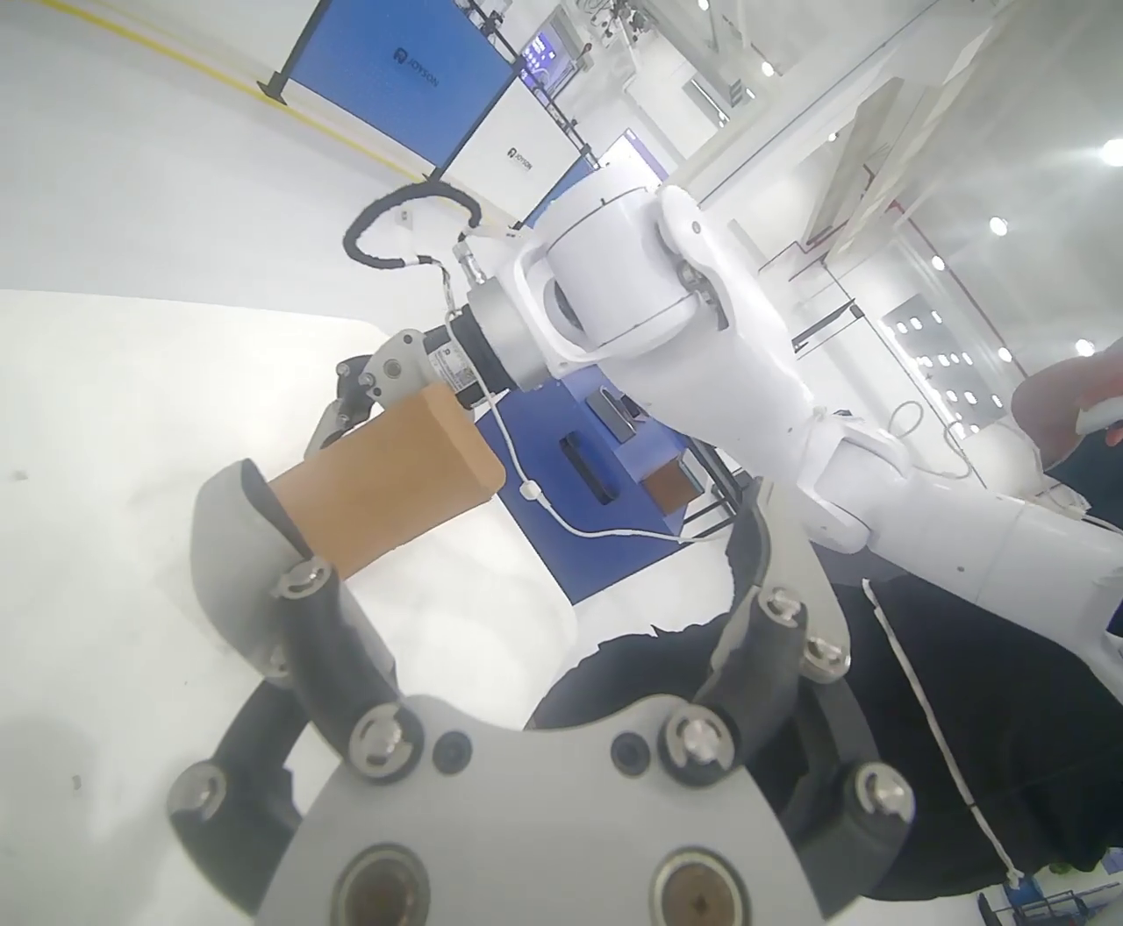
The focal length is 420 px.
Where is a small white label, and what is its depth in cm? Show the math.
Pixel: (450, 365)
Edge pixels: (440, 347), (464, 388)
Size in pixels = sqrt((464 - 440)^2 + (388 - 347)^2) = 48 px
Real size ≈ 2.9 cm
Distance from the camera = focal length * real size / size in pixels = 420 * 2.9 / 48 = 25.4 cm
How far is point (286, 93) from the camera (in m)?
2.372
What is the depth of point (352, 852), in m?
0.047
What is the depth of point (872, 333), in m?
5.633
